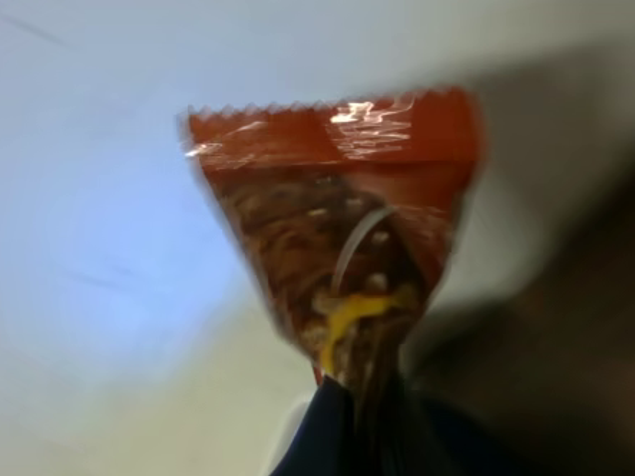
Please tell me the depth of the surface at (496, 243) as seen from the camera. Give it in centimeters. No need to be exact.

19 centimeters

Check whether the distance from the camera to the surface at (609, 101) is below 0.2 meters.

yes

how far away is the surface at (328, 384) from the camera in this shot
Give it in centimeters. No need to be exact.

8 centimeters

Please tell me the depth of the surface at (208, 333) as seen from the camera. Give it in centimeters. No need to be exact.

21 centimeters

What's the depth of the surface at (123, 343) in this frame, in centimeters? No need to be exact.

21 centimeters

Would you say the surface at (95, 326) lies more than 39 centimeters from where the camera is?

no

